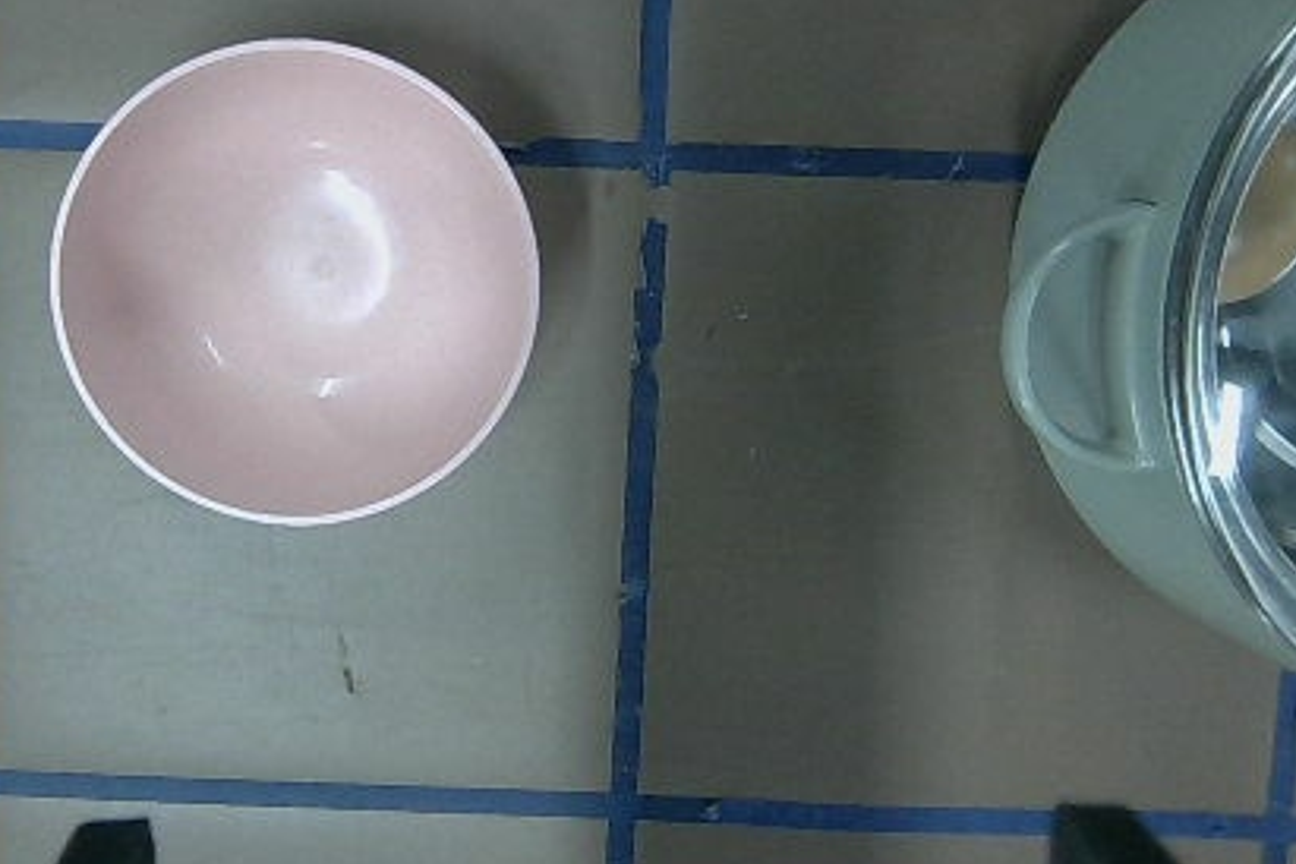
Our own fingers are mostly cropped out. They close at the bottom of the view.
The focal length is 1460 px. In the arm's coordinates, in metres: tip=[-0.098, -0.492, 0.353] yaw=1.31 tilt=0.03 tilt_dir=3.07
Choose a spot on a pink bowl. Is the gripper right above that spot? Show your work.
Pink bowl: pixel (297, 256)
Going straight down, the gripper lands at: (528, 407)
Offset right in the image: about -0.078 m
Offset up in the image: about 0.056 m
Image right, in the arm's axes = (cos(yaw), sin(yaw)) = (cos(1.31), sin(1.31)) = (0.258, 0.966)
Image up, in the arm's axes = (-sin(yaw), cos(yaw)) = (-0.966, 0.258)
Move = offset right * image right + offset up * image up = -0.078 * (0.258, 0.966) + 0.056 * (-0.966, 0.258) = (-0.074, -0.061) m
New position = tip + move = (-0.098, -0.492) + (-0.074, -0.061) = (-0.172, -0.553) m
Distance to move = sqrt((-0.074)^2 + (-0.061)^2) = 0.096 m
Lined up (within 0.02 m)? 0.096 >= 0.02, so no
